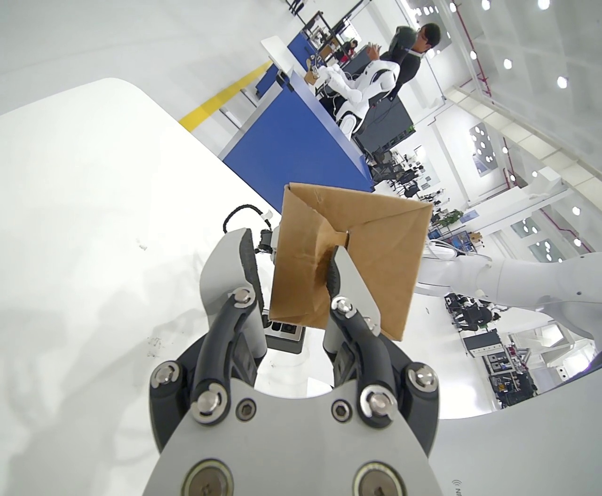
depth from camera for the spot at pixel (140, 210)
approximately 0.330 metres
Is the blue table near (291, 136) more in the foreground than the spot at pixel (297, 25)?
yes
What's the 3D distance the spot at pixel (140, 210) to the blue table near (291, 136)?
approximately 0.785 metres
What's the depth to the spot at pixel (492, 61)?
approximately 4.371 metres
Please determine how far apart the spot at pixel (222, 339) and the spot at pixel (279, 185) are.
approximately 1.106 metres
If I'm looking through this camera, how far away is the spot at pixel (66, 228)?
approximately 0.252 metres
Work out how far the spot at pixel (279, 185) is from the camera's viewpoint.
approximately 1.116 metres
i need the depth for the spot at pixel (182, 19)
approximately 2.158 metres
